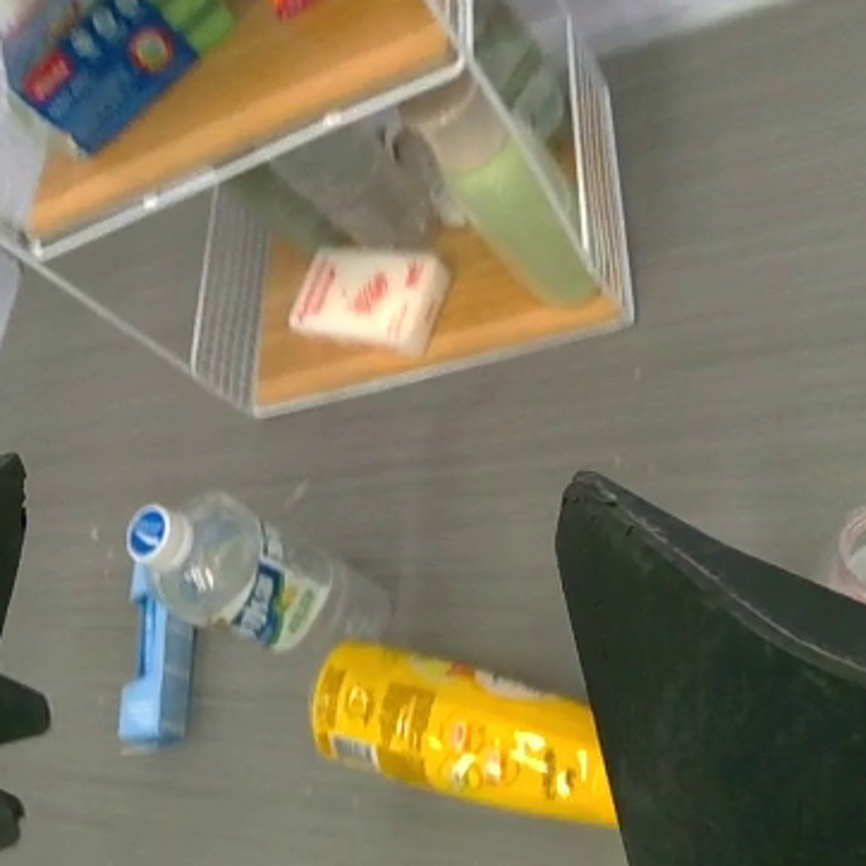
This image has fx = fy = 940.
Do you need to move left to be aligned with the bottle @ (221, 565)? yes
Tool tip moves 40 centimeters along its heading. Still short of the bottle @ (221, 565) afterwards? no
